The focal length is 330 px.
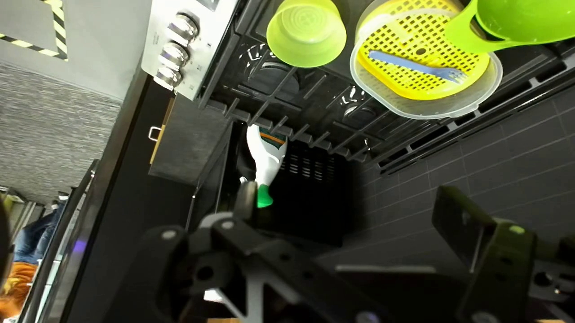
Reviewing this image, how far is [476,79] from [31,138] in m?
3.679

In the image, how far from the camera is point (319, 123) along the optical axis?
0.803 metres

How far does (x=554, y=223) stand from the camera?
1.826 feet

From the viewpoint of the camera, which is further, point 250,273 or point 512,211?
point 512,211

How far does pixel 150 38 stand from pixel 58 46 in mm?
1816

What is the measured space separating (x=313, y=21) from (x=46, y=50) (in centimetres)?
221.8

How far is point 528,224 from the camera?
595 mm

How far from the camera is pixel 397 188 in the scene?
0.904 m

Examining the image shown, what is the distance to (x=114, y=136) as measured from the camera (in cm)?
144.7

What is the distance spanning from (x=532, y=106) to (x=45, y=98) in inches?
117.83

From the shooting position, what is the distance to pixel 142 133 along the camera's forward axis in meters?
1.479

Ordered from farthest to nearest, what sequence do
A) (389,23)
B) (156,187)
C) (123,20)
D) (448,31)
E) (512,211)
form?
1. (123,20)
2. (156,187)
3. (512,211)
4. (389,23)
5. (448,31)

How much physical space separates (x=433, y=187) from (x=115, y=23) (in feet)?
6.065

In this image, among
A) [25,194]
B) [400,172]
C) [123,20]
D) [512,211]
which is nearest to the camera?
[512,211]

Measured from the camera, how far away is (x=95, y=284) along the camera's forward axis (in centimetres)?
116.7

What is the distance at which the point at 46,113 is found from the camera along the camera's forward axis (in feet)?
8.818

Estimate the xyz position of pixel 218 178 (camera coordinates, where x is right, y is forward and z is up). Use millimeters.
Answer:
(-198, 944, -50)

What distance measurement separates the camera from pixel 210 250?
0.358 feet

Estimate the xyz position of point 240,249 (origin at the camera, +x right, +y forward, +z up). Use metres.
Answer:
(-0.015, 0.101, -0.027)

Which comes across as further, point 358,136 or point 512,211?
point 358,136

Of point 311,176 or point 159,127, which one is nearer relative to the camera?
point 311,176

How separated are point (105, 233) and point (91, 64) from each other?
54.49 inches

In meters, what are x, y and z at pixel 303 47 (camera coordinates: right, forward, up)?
(0.026, 0.542, 0.188)
